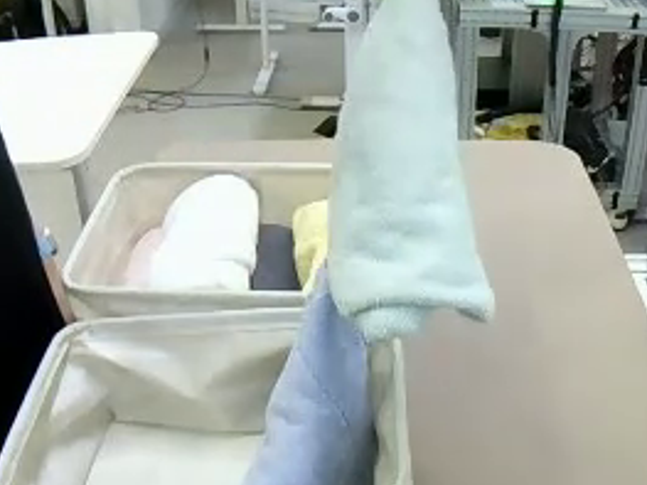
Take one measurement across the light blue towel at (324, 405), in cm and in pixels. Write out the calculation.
Actual size: about 7.3 cm
Edge pixels: (276, 390), (371, 421)
Apparent size = sqrt((371 - 276)^2 + (421 - 390)^2) = 100 px
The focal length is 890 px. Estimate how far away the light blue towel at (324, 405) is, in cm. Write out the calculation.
Distance = focal length * actual size / apparent size = 890 * 7.3 / 100 = 65.0 cm
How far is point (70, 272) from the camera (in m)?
0.736
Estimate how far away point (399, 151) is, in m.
0.480
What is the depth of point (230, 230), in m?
0.819
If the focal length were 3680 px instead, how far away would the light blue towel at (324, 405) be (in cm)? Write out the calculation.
Distance = focal length * actual size / apparent size = 3680 * 7.3 / 100 = 268.6 cm
